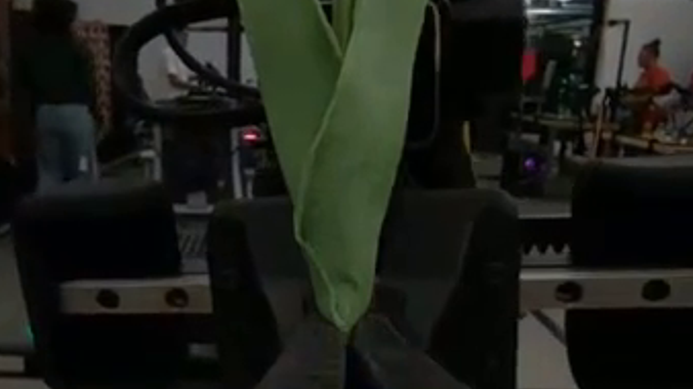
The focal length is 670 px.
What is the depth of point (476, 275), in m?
0.15
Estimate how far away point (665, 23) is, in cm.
493.2
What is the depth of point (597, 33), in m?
5.07
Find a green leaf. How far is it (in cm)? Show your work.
Position in the image: (288, 31)
Edge pixels: (247, 30), (320, 9)
Apparent size = sqrt((320 - 247)^2 + (30 - 9)^2) = 76 px
Actual size: about 1.5 cm
Depth = focal length * actual size / apparent size = 670 * 1.5 / 76 = 13.2 cm
